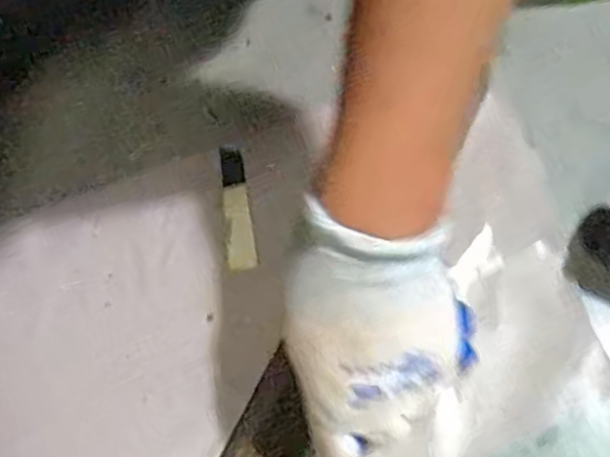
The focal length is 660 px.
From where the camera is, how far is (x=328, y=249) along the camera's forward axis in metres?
0.307

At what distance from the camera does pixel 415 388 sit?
326mm

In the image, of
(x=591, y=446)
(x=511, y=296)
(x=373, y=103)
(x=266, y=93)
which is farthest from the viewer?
(x=266, y=93)

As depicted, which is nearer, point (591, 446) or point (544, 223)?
point (591, 446)

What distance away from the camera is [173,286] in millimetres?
512

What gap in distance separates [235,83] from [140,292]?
0.191 m

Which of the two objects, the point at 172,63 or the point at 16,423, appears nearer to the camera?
the point at 16,423

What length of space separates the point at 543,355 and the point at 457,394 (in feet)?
0.218

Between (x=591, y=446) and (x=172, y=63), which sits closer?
(x=591, y=446)

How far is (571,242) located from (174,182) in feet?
1.027

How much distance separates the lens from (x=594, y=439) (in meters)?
0.425

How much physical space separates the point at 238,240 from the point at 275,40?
188 mm

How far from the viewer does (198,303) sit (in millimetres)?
505

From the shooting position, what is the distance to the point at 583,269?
46.7 centimetres

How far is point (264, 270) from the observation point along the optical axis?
0.506 meters

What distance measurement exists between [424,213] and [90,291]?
0.975 ft

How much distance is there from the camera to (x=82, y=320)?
51.4 cm

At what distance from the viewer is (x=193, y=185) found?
540 mm

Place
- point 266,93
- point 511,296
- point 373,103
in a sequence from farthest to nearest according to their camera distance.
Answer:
point 266,93
point 511,296
point 373,103

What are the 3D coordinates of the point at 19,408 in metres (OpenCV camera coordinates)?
(-0.189, 0.120, 0.497)

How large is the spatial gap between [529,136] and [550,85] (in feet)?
0.191

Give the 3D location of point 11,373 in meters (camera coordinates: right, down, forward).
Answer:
(-0.199, 0.099, 0.508)

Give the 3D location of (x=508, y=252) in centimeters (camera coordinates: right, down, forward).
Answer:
(15.4, 1.8, 48.2)
